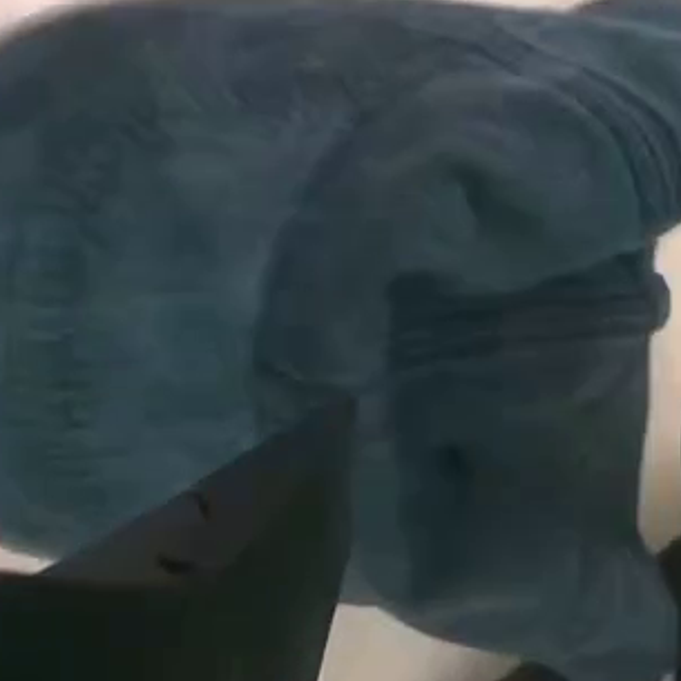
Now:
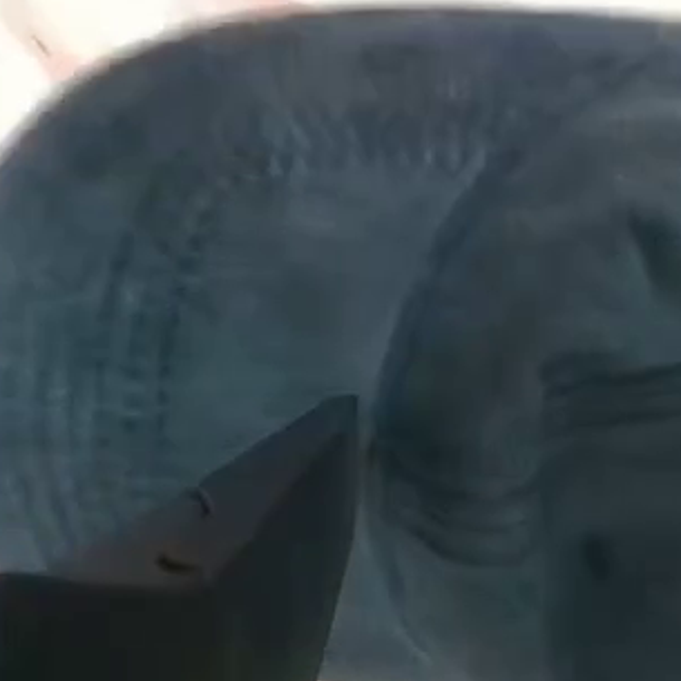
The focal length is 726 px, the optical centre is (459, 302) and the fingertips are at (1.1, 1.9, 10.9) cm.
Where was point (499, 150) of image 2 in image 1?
[355, 111]
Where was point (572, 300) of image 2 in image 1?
[413, 233]
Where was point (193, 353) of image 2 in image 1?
[97, 285]
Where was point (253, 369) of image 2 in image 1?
[151, 296]
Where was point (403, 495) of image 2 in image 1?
[276, 396]
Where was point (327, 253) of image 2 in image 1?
[212, 196]
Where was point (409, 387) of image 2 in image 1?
[279, 305]
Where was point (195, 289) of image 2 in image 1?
[97, 228]
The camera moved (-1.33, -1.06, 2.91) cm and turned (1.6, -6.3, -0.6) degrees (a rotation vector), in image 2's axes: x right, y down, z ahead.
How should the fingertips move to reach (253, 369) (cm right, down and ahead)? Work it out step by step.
Same point in image 1: (151, 296)
Lens distortion: small
Without the rotation = (151, 296) rotated by (-1.6, 6.3, 0.6) degrees = (241, 313)
Shift in y = 313 − 369 = -56 px
Pixels from centre = 313 − 302 = 11 px
Depth = (focal length × move down − pixels from centre × move ahead) ÷ shift = (726 × (-1.06) − 11 × 2.91) ÷ (-56) = (-769.56 − 32.01) ÷ (-56) = -801.57 ÷ (-56) = 14.3 cm
Right of the camera = (x − centre x) × depth ÷ focal length = (253 − 459) × 14.3 ÷ 726 = -4.1 cm
Down from the camera = (y − centre y) × depth ÷ focal length = (369 − 302) × 14.3 ÷ 726 = 1.3 cm
Offset = (right, down, depth) − fingertips = (-4.1, 1.3, 14.3) − (1.1, 1.9, 10.9) = (-5.2, -0.6, 3.4) cm
If I closed now, would that point be between the fingertips? no
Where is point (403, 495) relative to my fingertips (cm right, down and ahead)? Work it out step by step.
Same point in image 1: (276, 396)
Lens distortion: small
Without the rotation = (276, 396) rotated by (-1.6, 6.3, 0.6) degrees = (357, 413)
Shift in y = 413 − 495 = -82 px
Pixels from centre = 413 − 302 = 111 px
Depth = (focal length × move down − pixels from centre × move ahead) ÷ shift = (726 × (-1.06) − 111 × 2.91) ÷ (-82) = (-769.56 − 323.01) ÷ (-82) = -1092.57 ÷ (-82) = 13.3 cm
Right of the camera = (x − centre x) × depth ÷ focal length = (403 − 459) × 13.3 ÷ 726 = -1.0 cm
Down from the camera = (y − centre y) × depth ÷ focal length = (495 − 302) × 13.3 ÷ 726 = 3.5 cm
Offset = (right, down, depth) − fingertips = (-1.0, 3.5, 13.3) − (1.1, 1.9, 10.9) = (-2.1, 1.6, 2.4) cm
If I closed now, would that point be between the fingertips? no
